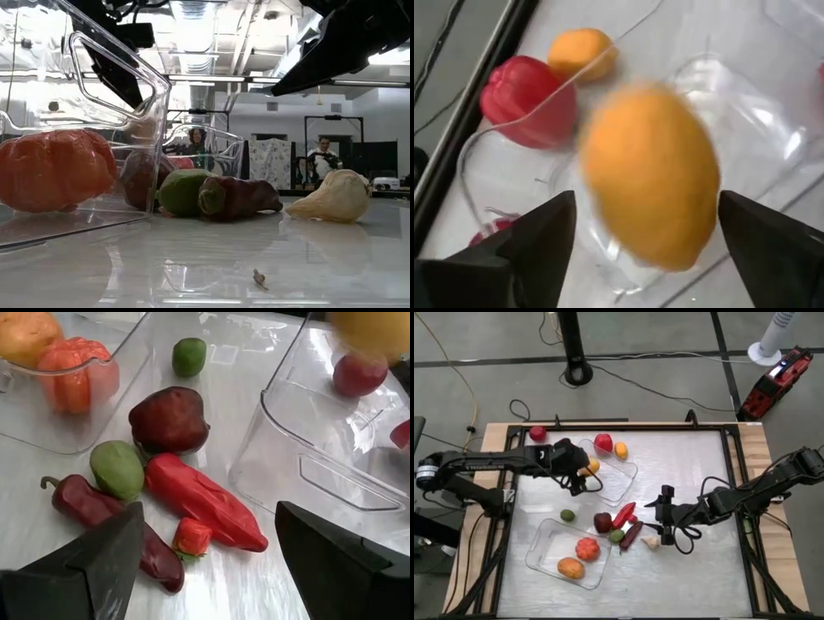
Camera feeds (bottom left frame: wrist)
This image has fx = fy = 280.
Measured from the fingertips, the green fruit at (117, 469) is 14 centimeters away.
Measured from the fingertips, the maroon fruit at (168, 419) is 15 centimeters away.
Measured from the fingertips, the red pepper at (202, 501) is 13 centimeters away.
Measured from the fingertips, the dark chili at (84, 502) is 13 centimeters away.
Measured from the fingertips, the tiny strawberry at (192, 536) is 12 centimeters away.
